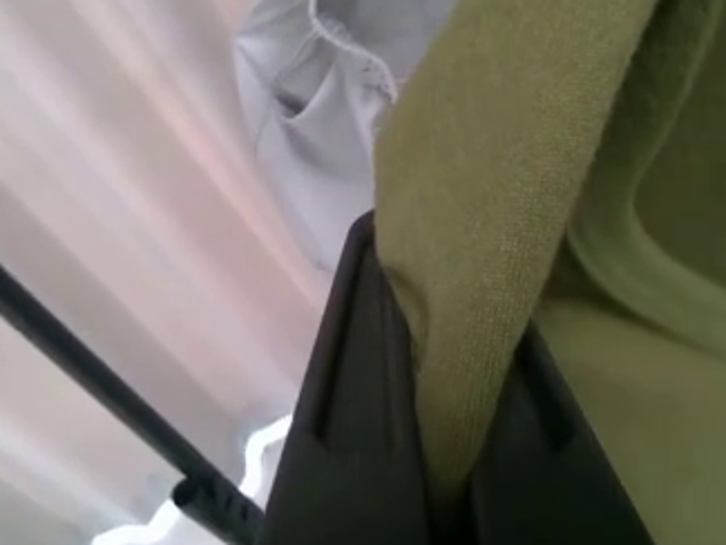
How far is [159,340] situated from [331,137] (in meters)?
0.834

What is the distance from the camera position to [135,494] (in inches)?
57.00

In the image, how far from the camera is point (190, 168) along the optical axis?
112.2 centimetres

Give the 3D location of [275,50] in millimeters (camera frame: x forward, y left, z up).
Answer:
(514, 62, 159)

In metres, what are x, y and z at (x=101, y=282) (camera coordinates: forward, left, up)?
(1.166, 0.422, -0.016)

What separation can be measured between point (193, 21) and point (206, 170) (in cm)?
23.5

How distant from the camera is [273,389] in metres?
1.453

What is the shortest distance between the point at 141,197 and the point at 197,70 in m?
0.218

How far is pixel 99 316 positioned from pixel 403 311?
1.182 metres

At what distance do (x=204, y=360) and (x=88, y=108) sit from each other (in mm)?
529

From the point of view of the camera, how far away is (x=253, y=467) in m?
1.476

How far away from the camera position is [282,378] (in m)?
1.440

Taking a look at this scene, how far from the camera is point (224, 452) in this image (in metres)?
1.473

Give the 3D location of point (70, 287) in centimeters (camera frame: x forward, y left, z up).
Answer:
(114.7, 46.5, -2.3)

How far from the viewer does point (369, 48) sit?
497mm

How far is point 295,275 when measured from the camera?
1.310m

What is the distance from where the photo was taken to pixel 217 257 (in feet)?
4.035

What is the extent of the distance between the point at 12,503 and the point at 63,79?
815 mm
